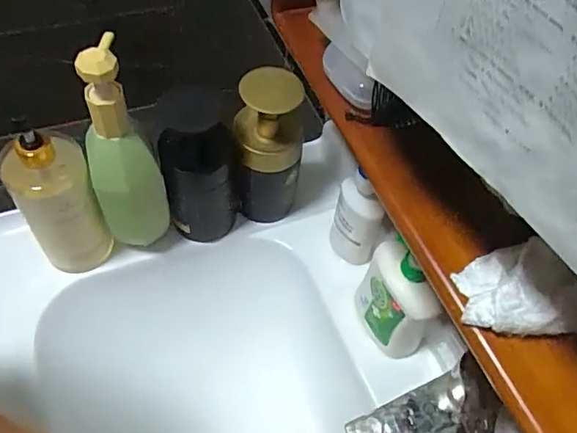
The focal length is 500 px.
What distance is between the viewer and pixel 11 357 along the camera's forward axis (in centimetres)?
66.4

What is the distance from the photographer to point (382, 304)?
1.782 ft

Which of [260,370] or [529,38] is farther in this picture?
[260,370]

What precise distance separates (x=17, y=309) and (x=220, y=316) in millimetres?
260

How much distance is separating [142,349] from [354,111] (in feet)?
1.577

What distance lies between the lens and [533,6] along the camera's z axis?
0.619 ft

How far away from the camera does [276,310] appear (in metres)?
0.733

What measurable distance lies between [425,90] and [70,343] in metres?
0.612

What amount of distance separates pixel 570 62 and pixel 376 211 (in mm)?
395

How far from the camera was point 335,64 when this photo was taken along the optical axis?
42.0cm

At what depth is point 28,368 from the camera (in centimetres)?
67.3

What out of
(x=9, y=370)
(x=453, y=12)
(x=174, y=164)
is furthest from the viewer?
(x=9, y=370)

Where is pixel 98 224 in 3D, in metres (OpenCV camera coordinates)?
(-0.212, 0.010, 0.571)

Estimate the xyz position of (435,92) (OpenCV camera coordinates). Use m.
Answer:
(0.073, -0.061, 0.246)

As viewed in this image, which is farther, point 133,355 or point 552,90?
point 133,355

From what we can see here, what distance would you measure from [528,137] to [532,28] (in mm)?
44

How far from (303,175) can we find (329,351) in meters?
0.266

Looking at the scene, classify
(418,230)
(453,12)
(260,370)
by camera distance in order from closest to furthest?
(453,12) → (418,230) → (260,370)

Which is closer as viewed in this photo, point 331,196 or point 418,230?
point 418,230

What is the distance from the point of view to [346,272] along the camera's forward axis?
68.5 cm

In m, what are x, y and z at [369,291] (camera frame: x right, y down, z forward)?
(0.094, 0.087, 0.580)

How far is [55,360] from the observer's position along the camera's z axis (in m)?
0.683

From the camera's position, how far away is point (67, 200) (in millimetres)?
522
